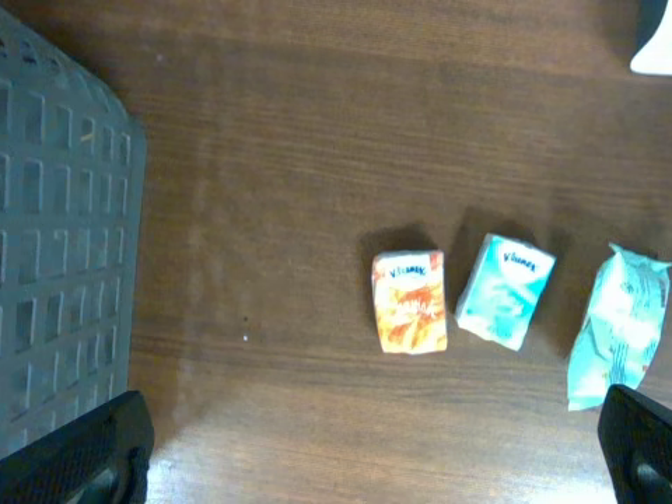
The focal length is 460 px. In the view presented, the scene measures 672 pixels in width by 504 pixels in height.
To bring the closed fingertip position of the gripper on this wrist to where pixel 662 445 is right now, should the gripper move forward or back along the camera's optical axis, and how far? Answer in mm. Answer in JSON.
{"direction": "back", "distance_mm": 26}

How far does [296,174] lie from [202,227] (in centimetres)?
9.0

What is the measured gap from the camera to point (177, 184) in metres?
0.391

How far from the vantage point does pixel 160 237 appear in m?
0.396

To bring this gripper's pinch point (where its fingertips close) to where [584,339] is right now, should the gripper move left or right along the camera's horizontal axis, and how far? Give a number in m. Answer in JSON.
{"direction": "right", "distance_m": 0.172}

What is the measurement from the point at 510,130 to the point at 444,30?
9.6 centimetres

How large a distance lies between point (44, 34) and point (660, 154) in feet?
1.685

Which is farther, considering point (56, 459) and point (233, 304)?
point (233, 304)

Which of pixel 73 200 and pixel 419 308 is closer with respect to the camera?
pixel 73 200

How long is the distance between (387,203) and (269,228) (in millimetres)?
99

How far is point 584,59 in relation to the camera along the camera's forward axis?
34.0 cm

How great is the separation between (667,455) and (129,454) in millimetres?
97

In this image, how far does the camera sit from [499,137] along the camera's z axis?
352 millimetres

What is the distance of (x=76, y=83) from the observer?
285 millimetres

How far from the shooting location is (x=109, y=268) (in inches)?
13.60

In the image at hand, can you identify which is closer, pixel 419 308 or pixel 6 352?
pixel 6 352

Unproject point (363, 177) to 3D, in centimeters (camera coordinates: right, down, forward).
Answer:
(2.3, -6.1, 36.9)

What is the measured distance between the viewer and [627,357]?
12.17 inches

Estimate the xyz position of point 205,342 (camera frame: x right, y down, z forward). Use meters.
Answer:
(-0.109, 0.076, 0.395)

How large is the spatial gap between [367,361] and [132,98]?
293 millimetres

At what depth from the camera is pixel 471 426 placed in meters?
0.367

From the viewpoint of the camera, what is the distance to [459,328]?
14.33 inches

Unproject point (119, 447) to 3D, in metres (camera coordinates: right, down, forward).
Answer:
(-0.040, 0.037, 0.089)

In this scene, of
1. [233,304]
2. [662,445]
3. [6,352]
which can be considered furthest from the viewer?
[233,304]

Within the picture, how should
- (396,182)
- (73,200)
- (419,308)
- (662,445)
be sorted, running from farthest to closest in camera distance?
(396,182) → (419,308) → (73,200) → (662,445)

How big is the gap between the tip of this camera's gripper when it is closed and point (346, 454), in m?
0.319

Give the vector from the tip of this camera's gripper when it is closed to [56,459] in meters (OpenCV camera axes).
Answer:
(-0.051, -0.002, -0.021)
